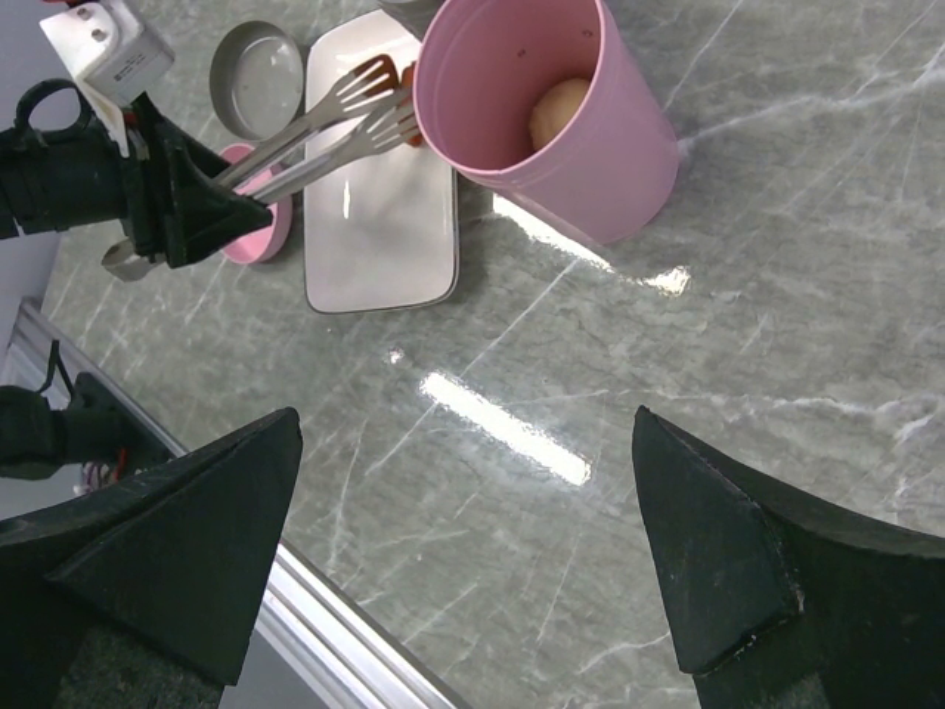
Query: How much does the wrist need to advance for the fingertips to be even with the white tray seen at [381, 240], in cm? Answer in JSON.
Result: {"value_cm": 30.4}
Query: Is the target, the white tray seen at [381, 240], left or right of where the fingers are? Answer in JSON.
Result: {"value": "left"}
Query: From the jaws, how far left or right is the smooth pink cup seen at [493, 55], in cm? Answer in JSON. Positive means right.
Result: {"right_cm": 0.9}
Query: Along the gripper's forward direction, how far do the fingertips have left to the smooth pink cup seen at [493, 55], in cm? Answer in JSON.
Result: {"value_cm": 26.5}
